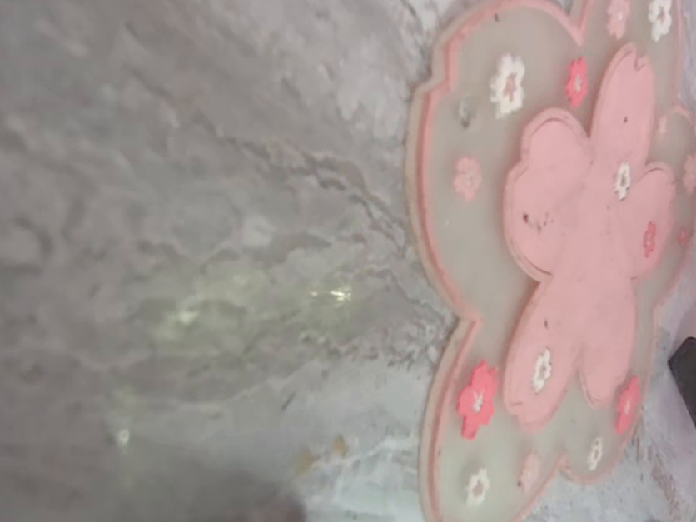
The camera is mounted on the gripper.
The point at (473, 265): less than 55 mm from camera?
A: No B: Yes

A

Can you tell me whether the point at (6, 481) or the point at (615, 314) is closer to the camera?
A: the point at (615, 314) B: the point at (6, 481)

B

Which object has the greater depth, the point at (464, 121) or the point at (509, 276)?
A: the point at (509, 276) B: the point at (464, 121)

A

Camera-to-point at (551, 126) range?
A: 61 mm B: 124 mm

B

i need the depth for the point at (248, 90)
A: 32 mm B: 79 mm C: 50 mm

B

